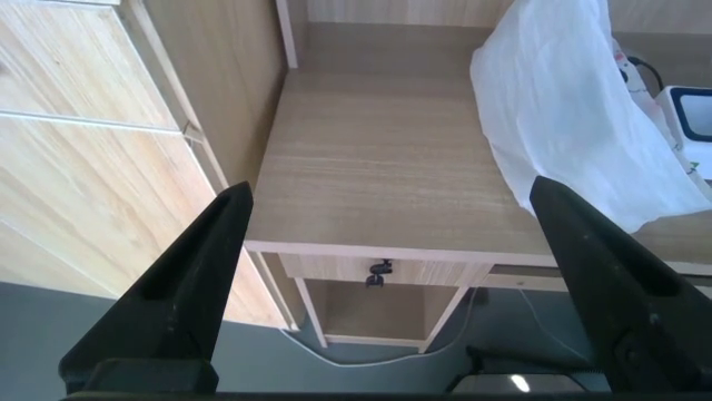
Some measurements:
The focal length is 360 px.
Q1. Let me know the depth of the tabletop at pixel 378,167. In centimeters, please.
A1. 49.0 cm

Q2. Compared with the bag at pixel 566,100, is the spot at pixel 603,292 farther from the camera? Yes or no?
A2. No

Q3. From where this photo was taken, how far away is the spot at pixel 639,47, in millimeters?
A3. 661 mm

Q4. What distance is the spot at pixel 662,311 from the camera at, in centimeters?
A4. 7.6 cm

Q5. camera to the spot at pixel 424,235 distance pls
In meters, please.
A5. 0.432 m

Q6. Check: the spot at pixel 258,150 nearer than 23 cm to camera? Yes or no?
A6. No

